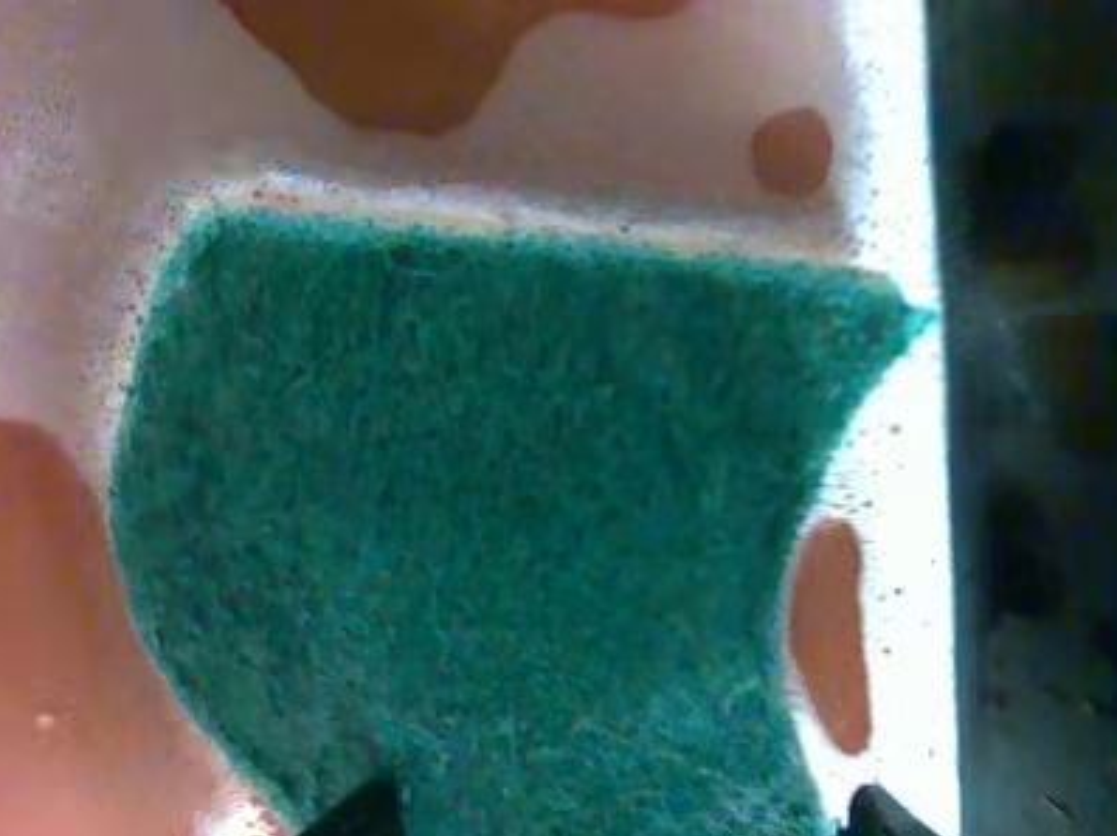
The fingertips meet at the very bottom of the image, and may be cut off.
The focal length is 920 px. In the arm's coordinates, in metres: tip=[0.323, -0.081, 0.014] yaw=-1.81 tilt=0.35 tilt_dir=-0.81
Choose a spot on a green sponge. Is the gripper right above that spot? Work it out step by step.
Green sponge: at (476, 440)
Going straight down, the gripper lands at: (604, 808)
Error right in the image ≈ -0.014 m
Error up in the image ≈ 0.041 m
Image right, in the arm's axes = (cos(yaw), sin(yaw)) = (cos(-1.81), sin(-1.81)) = (-0.237, -0.972)
Image up, in the arm's axes = (-sin(yaw), cos(yaw)) = (0.972, -0.237)
Move = error right · image right + error up · image up = -0.014 · (-0.237, -0.972) + 0.041 · (0.972, -0.237) = (0.043, 0.004) m
Goal = tip + move = (0.323, -0.081) + (0.043, 0.004) = (0.366, -0.077) m
Distance to move = √(0.043² + 0.004²) = 0.043 m
Lined up (within 0.02 m)? 0.043 ≥ 0.02, so no
